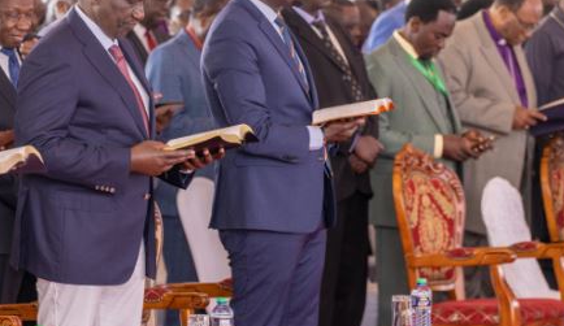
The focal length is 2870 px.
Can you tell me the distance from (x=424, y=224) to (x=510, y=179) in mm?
1438

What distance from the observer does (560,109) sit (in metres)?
13.1

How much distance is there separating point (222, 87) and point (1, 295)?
1.03m

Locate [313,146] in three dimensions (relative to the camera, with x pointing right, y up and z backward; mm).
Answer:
(106, 56, -9605)

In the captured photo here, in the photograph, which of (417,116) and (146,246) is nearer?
(146,246)

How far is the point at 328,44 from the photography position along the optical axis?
1135 cm

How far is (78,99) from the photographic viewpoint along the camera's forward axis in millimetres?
8487

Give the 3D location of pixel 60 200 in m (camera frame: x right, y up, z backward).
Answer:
(-0.65, -0.11, -8.43)

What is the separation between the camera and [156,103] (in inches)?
415

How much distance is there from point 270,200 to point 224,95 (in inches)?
15.2

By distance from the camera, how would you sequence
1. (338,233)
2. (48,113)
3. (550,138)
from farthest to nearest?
1. (550,138)
2. (338,233)
3. (48,113)

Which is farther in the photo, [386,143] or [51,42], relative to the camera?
[386,143]

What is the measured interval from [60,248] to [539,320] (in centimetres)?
415

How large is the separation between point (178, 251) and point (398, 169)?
1136mm

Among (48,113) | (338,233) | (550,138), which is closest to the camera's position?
(48,113)

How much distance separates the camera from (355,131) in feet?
34.5

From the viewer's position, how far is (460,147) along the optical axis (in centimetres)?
1245

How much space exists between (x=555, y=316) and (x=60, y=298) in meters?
4.26

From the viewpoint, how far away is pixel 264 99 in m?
9.57

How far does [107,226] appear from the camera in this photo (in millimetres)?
8472

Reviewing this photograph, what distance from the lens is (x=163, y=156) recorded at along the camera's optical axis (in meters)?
8.44

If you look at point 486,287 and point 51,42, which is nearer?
point 51,42

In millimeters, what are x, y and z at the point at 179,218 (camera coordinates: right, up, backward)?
(-414, -227, -11666)
